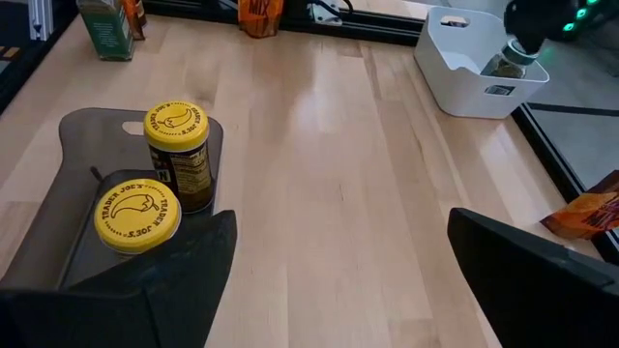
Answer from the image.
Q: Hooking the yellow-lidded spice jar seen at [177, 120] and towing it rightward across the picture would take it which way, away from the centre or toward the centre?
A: toward the centre
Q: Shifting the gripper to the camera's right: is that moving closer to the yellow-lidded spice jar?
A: no
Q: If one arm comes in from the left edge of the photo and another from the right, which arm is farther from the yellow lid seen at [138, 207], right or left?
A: right
